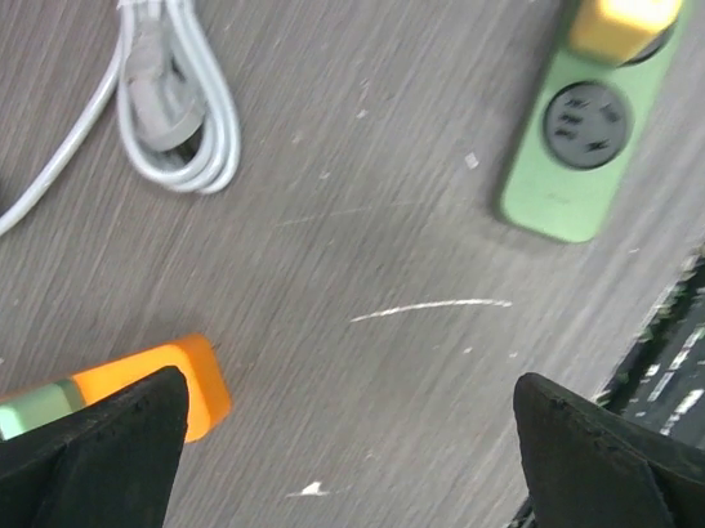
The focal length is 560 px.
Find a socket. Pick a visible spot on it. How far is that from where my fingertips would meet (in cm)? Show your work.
Where the fingertips would meet: at (349, 379), depth ~ 14.9 cm
Socket: at (561, 186), depth ~ 23.8 cm
Ahead = object depth - fingertip depth = 23.8 - 14.9 = 8.9 cm
Right of the fingertips ~ 9.0 cm
Down from the fingertips ~ -7.2 cm
Distance = sqrt(ahead**2 + right**2 + down**2) = sqrt(8.9**2 + 9.0**2 + (-7.2)**2) = 14.6 cm
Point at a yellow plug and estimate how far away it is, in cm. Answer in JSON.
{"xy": [618, 26], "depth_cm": 18.6}
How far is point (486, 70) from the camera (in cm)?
26.0
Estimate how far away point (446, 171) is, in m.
0.270
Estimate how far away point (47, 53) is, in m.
0.278
